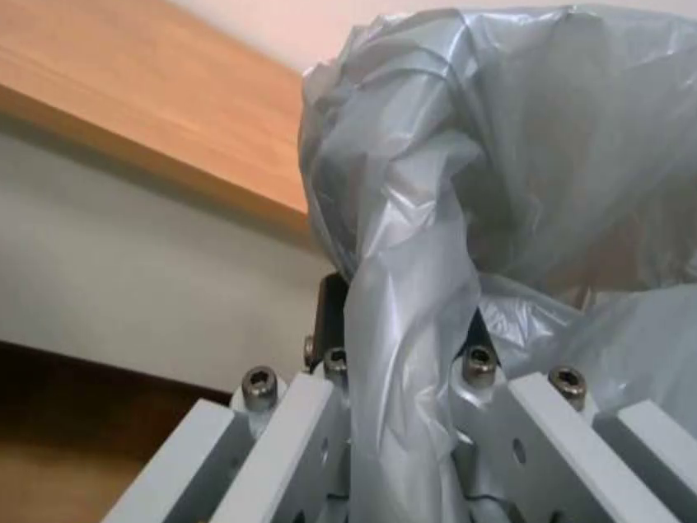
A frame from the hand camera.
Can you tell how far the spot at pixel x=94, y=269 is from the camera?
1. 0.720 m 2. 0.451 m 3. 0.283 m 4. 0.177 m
3
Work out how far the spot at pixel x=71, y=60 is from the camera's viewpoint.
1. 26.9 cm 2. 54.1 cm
1
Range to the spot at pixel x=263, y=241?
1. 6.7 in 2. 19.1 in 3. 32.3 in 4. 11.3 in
4
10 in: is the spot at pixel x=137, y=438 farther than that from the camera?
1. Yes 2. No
1
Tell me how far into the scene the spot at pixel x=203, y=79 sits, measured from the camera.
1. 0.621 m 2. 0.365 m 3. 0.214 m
2
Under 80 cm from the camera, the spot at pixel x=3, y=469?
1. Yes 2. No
1
